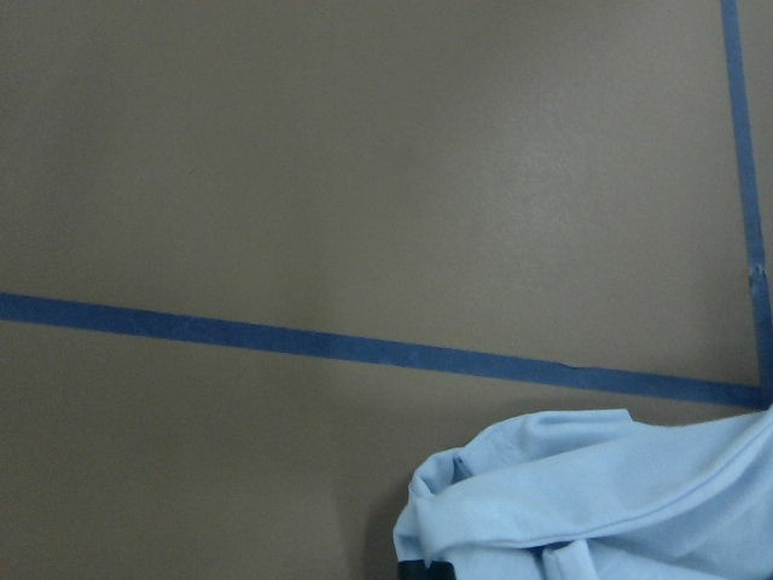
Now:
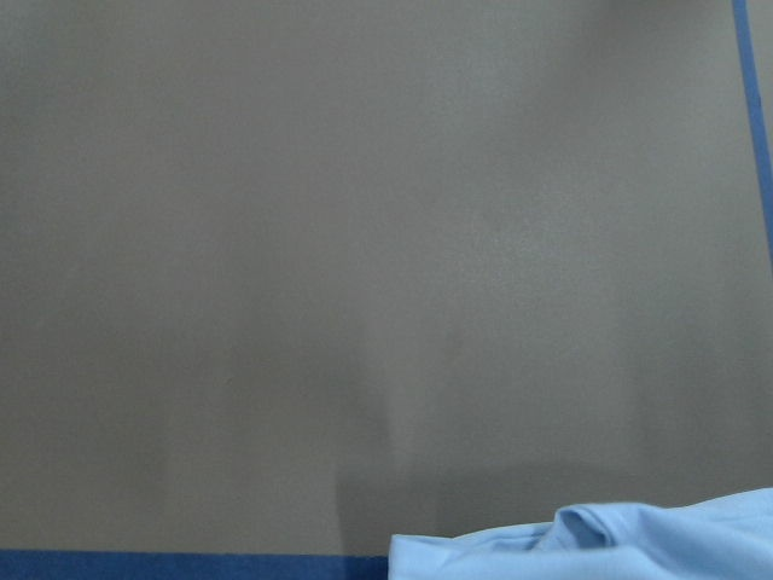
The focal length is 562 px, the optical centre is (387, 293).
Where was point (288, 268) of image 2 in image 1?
[253, 81]
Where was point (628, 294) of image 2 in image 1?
[583, 129]
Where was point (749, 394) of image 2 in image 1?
[701, 229]
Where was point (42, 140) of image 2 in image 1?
out of view
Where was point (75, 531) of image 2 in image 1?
[47, 281]
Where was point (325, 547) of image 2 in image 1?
[272, 318]
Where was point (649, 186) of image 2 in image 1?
[612, 36]
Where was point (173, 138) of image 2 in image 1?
out of view
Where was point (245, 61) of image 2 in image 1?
out of view
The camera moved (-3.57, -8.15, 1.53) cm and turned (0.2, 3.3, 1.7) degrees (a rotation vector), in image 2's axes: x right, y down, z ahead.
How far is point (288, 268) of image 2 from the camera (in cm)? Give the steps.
Same point in image 1: (253, 81)
Lens distortion: small
Corrected for the turn = (253, 81) rotated by (-0.2, -3.3, -1.7) degrees = (212, 84)
Disparity in y = 84 - 268 = -184 px
Pixels from centre = 84 - 293 = -209 px
Depth = (focal length * move down - pixels from centre * move ahead) / disparity = (562 * (-8.15) - (-209) * 1.53) / (-184) = (-4580.3 - (-319.77)) / (-184) = -4260.53 / (-184) = 23.2 cm
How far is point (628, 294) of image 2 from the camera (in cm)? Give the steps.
Same point in image 1: (583, 129)
Lens distortion: small
Corrected for the turn = (583, 129) rotated by (-0.2, -3.3, -1.7) degrees = (542, 129)
Disparity in y = 129 - 294 = -165 px
Pixels from centre = 129 - 293 = -164 px
Depth = (focal length * move down - pixels from centre * move ahead) / disparity = (562 * (-8.15) - (-164) * 1.53) / (-165) = (-4580.3 - (-250.92)) / (-165) = -4329.38 / (-165) = 26.2 cm
